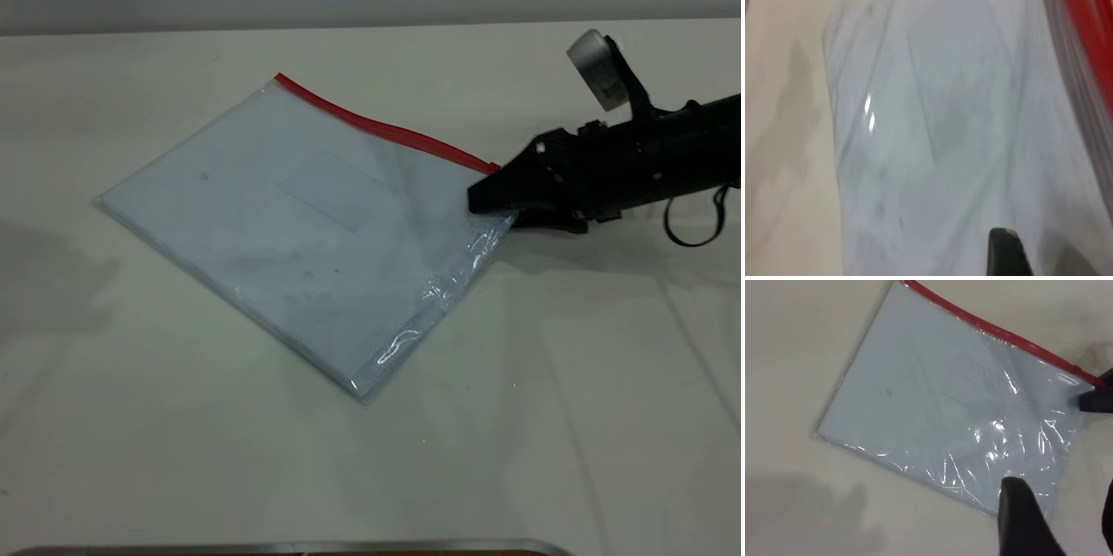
[INFO] Euclidean the bag seen at (939, 149)–point (761, 193): 32.0 cm.
[INFO] depth reading for the bag seen at (939, 149): 22.6 cm.
[INFO] point (869, 214) z distance from camera: 27.6 cm.
[INFO] closer one (point (992, 44), point (761, 193)): Point (992, 44).
[INFO] less depth (point (839, 214) vs point (947, 42)): Point (947, 42).
[INFO] less depth (point (867, 258) vs point (756, 225)): Point (867, 258).
[INFO] 3D dist point (947, 42) to point (869, 214): 12.5 cm.
[INFO] 3D dist point (867, 258) to point (756, 225): 25.1 cm.
